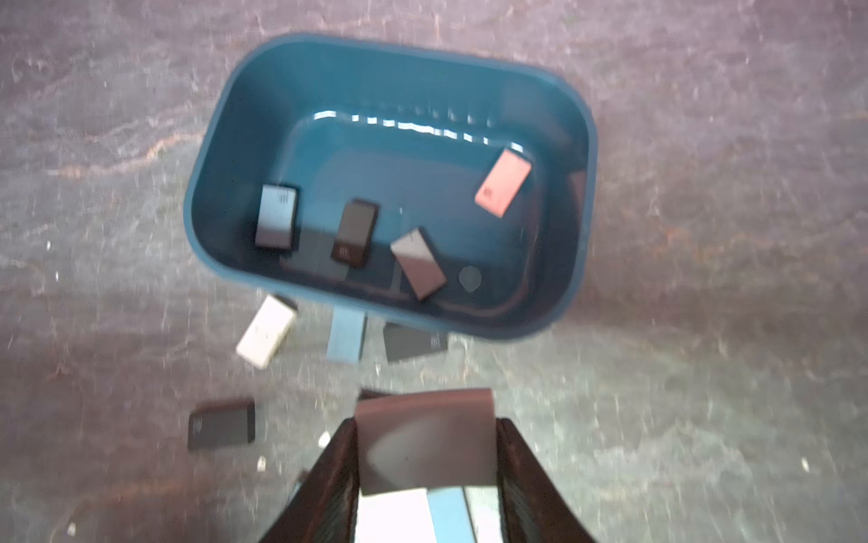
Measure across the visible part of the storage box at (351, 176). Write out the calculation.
Actual size ≈ 24.3 cm
Endpoints: (200, 153), (590, 214)
Size in the image = √((590 − 200)² + (214 − 153)²) = 395 px
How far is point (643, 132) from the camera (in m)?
0.252
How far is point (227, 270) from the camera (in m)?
0.179
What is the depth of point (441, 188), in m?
0.248
